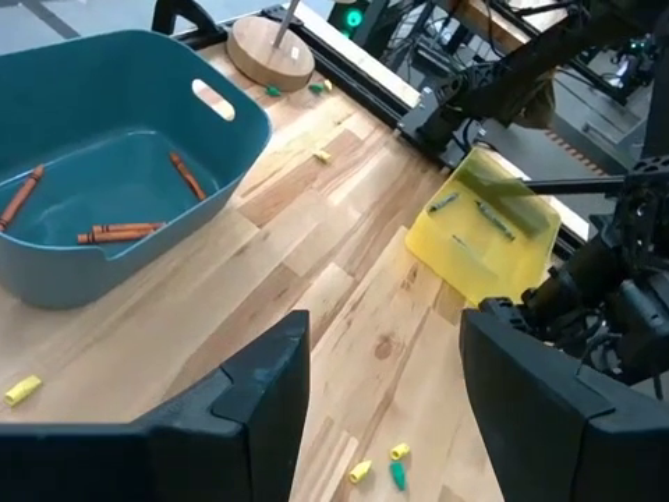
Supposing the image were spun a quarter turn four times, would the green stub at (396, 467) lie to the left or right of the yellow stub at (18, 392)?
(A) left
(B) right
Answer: B
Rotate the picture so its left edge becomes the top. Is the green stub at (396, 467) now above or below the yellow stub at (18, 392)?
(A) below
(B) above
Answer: A
